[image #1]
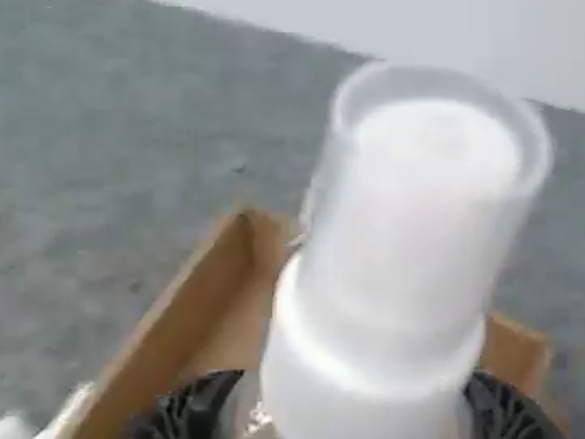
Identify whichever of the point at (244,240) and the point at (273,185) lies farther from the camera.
The point at (273,185).
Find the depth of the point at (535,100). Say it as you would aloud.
Forty-seven centimetres.
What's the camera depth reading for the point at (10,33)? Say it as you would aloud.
Forty-seven centimetres.
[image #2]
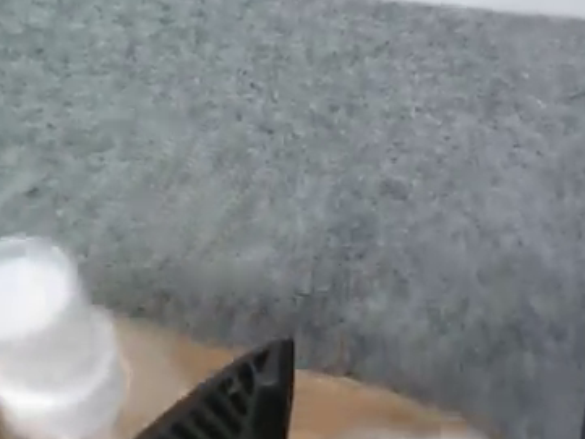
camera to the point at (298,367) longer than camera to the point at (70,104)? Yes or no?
No.
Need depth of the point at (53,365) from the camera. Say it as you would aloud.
Thirteen centimetres.
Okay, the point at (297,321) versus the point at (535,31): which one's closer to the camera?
The point at (297,321).
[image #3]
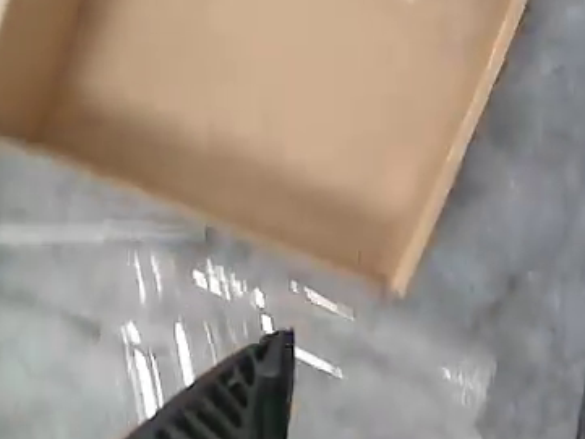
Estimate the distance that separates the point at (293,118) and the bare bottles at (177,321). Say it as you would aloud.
Nine centimetres.
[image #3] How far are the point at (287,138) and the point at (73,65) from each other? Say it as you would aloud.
Nine centimetres.
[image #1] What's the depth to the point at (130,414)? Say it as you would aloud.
Thirty-one centimetres.
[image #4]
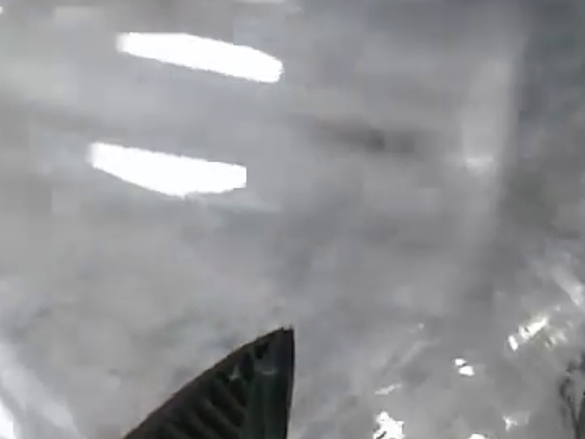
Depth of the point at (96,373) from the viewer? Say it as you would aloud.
Fifteen centimetres.
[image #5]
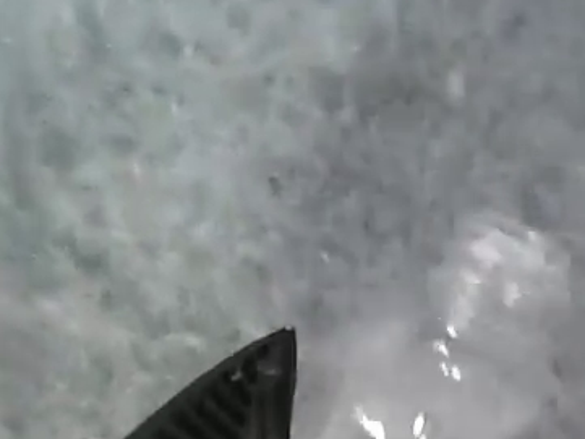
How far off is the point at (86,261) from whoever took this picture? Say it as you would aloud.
Fourteen centimetres.
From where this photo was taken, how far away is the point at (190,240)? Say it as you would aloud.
Thirteen centimetres.
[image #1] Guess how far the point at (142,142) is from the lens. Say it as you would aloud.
Forty-three centimetres.
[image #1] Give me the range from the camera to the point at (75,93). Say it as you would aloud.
Forty-five centimetres.
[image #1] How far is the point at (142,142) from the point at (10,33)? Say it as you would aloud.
Twelve centimetres.
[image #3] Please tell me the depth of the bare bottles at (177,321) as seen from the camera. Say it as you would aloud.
Twenty-nine centimetres.
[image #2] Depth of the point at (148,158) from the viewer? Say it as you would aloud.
Thirty-two centimetres.
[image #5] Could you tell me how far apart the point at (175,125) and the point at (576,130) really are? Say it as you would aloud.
Seven centimetres.
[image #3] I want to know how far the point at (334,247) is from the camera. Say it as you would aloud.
Twenty-nine centimetres.
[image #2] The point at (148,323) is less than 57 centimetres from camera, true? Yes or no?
Yes.
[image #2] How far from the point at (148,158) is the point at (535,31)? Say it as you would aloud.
Nineteen centimetres.
